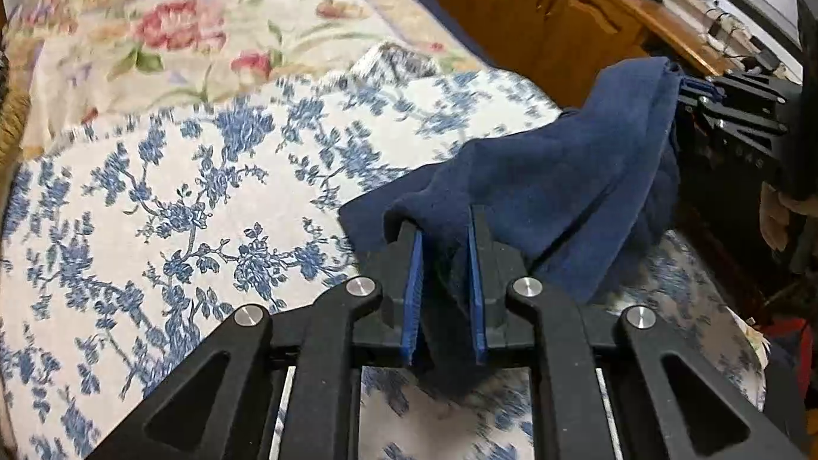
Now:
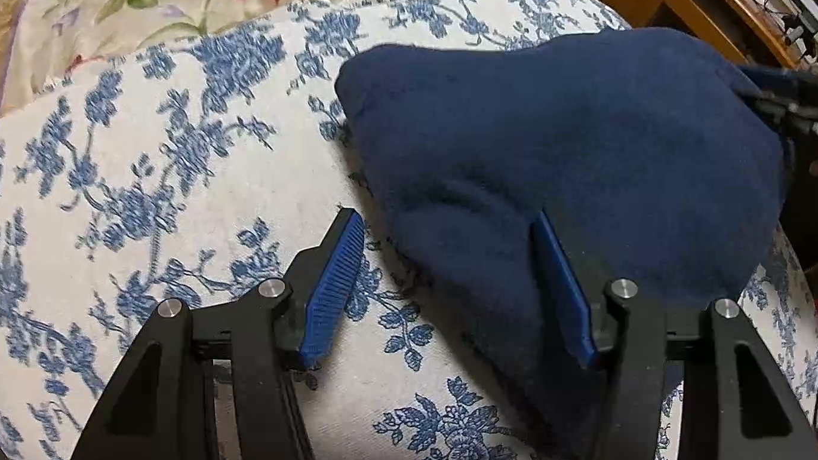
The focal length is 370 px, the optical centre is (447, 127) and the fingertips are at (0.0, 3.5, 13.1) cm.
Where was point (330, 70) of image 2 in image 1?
[303, 138]
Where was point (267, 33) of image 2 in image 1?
[262, 111]
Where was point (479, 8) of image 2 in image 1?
[409, 91]
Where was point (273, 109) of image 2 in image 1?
[266, 161]
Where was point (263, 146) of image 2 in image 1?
[260, 183]
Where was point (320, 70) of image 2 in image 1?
[296, 138]
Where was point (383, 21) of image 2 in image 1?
[339, 105]
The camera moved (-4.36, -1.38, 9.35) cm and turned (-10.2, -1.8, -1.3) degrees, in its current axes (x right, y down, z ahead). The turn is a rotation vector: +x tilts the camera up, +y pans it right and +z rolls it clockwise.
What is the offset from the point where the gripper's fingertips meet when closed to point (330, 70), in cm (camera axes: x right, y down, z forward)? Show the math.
Same point in image 1: (303, 138)
Lens distortion: too large to triangulate
Depth ≈ 17.0 cm
Right of the camera ≈ -5.6 cm
Down from the camera ≈ -2.8 cm
Offset = (right, down, depth) - fingertips = (-5.6, -2.8, 17.0) - (0.0, 3.5, 13.1) = (-5.6, -6.3, 3.9) cm
Would the fingertips close on that exact spot? no
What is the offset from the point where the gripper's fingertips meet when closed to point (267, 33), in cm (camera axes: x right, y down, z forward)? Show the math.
Same point in image 1: (262, 111)
Lens distortion: too large to triangulate
Depth ≈ 17.2 cm
Right of the camera ≈ -9.3 cm
Down from the camera ≈ -4.9 cm
Offset = (right, down, depth) - fingertips = (-9.3, -4.9, 17.2) - (0.0, 3.5, 13.1) = (-9.3, -8.4, 4.1) cm
Would the fingertips close on that exact spot? no
